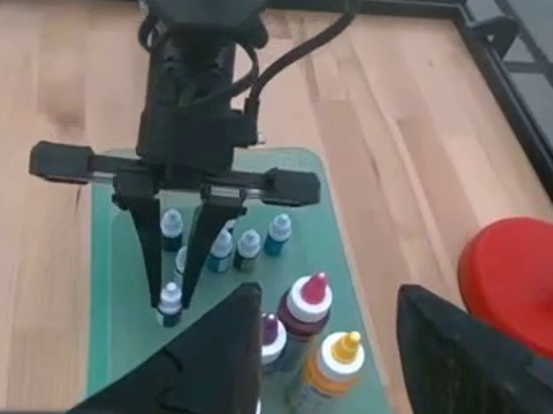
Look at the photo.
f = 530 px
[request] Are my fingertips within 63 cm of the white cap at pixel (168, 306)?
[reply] yes
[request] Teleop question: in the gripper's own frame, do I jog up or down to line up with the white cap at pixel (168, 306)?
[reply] down
